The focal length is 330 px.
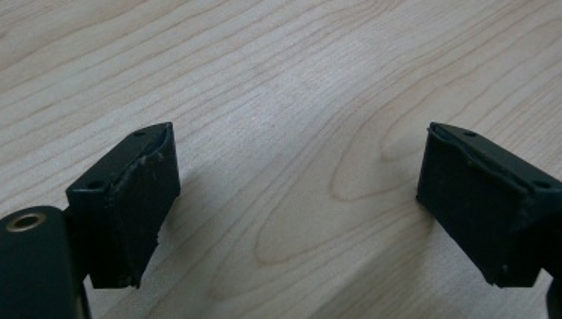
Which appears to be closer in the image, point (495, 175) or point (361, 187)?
point (495, 175)

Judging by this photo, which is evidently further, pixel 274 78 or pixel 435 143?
pixel 274 78

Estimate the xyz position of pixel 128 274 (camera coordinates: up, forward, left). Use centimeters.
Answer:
(-2.3, 6.6, 3.1)

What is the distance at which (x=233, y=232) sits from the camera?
97mm

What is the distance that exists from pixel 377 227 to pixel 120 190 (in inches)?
2.81

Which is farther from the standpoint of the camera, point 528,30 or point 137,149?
point 528,30

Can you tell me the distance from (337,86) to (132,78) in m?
0.07

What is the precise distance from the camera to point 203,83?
118 mm

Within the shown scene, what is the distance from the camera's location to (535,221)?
64mm

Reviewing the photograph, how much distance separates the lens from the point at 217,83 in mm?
118

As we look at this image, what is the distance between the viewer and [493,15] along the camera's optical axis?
0.13 meters

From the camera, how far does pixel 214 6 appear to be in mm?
133

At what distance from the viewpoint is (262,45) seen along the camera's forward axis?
0.12 meters

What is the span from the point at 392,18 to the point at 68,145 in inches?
5.13

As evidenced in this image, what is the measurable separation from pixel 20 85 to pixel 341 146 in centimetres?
11.8

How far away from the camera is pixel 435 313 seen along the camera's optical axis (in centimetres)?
9.0

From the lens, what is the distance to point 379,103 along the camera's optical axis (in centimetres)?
11.6

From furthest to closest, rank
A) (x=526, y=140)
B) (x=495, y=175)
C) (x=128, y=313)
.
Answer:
(x=526, y=140) > (x=128, y=313) > (x=495, y=175)

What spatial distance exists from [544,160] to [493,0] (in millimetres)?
74

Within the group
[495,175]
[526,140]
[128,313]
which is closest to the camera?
[495,175]

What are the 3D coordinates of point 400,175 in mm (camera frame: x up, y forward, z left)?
(-5, 105, -38)

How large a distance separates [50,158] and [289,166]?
7.8 cm

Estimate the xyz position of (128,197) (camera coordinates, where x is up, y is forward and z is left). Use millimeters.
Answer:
(-8, 64, 30)
